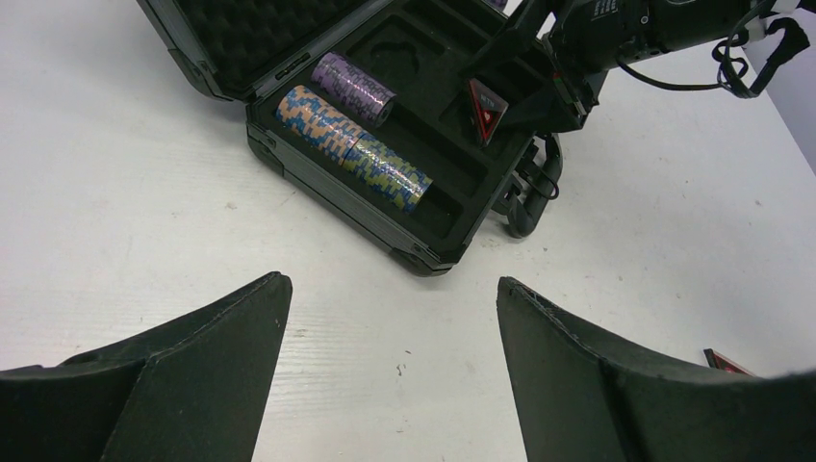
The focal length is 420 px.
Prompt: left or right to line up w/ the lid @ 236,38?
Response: left

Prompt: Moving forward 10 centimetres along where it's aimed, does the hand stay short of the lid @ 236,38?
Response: yes

